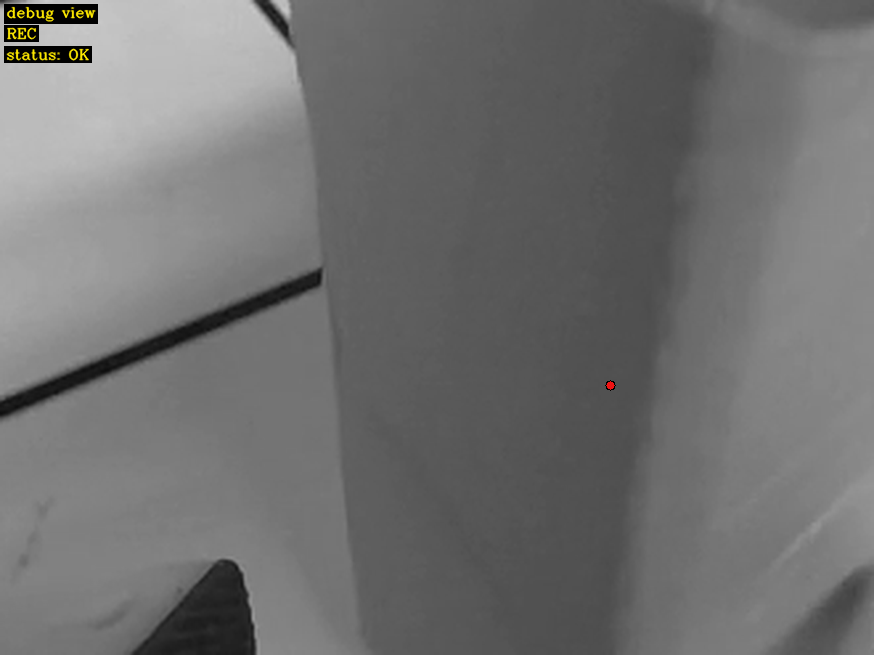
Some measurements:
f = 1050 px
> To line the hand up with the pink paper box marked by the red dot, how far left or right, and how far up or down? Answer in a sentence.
The in-plane displacement between the gripper axis and the pink paper box marked by the red dot amounts to 0.2 cm right and 3.5 cm up.
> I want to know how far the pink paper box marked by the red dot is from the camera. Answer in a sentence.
In camera coordinates, the pink paper box marked by the red dot has a depth of 6.5 cm.
